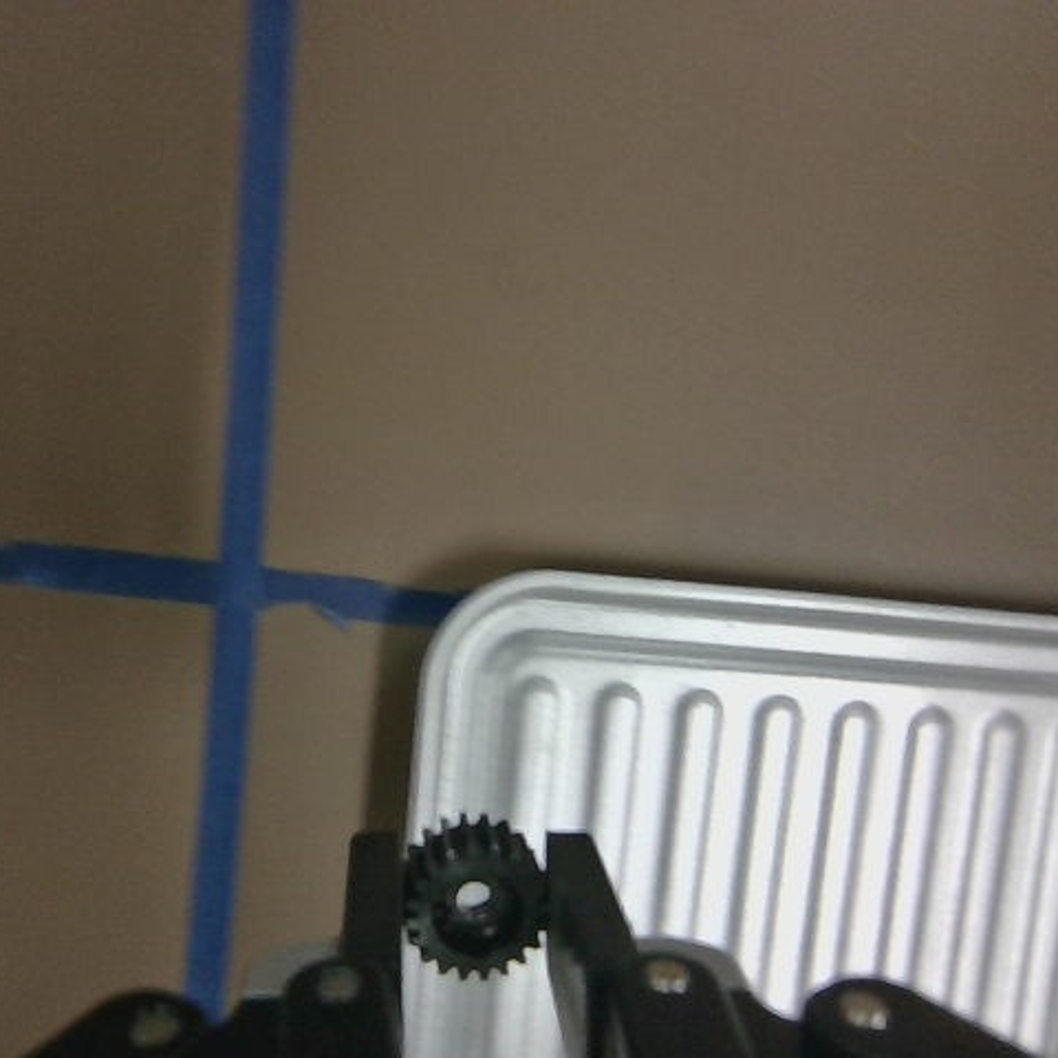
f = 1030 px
| gripper opening for the small black toothed bearing gear | 1.9 cm |
| distance camera to the small black toothed bearing gear | 14.3 cm |
